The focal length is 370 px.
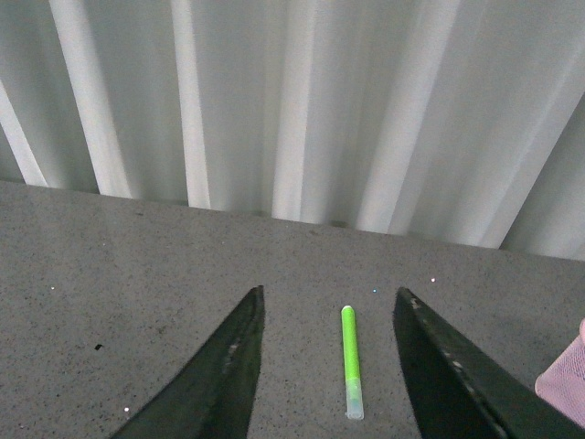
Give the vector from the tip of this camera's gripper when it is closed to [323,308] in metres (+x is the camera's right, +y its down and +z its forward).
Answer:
(0.030, 0.083, 0.353)

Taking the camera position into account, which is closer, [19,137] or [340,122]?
[340,122]

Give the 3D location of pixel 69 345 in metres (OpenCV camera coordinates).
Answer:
(-0.232, 0.126, 0.377)

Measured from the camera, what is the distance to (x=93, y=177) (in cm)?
64.6

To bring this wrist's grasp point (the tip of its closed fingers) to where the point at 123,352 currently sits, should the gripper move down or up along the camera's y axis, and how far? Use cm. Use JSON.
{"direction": "down", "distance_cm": 11.1}

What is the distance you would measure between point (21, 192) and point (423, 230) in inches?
27.32

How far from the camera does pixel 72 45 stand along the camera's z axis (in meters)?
0.470

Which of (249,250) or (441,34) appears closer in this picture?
(441,34)

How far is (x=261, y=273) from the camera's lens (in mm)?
498

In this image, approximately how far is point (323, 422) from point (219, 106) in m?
0.414

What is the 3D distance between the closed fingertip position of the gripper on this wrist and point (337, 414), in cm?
29.0

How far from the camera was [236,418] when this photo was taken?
0.238ft

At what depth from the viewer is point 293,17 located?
0.431m

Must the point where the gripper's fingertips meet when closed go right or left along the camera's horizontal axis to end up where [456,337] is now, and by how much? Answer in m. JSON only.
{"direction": "right", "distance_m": 0.026}

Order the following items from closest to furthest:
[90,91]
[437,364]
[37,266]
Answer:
[437,364] < [37,266] < [90,91]

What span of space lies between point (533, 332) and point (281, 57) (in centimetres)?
47.9

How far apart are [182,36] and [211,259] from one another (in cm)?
29.0

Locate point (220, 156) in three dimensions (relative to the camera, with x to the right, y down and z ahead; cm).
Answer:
(-11.0, -10.4, 56.0)

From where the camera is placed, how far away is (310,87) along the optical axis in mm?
465

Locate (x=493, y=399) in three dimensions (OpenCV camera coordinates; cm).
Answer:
(3.4, 2.9, 6.1)

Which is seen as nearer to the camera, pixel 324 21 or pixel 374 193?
pixel 324 21

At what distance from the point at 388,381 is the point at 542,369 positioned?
18.6cm

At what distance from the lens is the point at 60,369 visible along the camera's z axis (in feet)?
1.166

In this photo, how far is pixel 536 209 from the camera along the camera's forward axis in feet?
1.962

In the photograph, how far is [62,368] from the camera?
35.5 cm

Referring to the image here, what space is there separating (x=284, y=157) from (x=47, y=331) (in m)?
0.366

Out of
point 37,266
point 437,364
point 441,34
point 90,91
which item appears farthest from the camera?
point 90,91
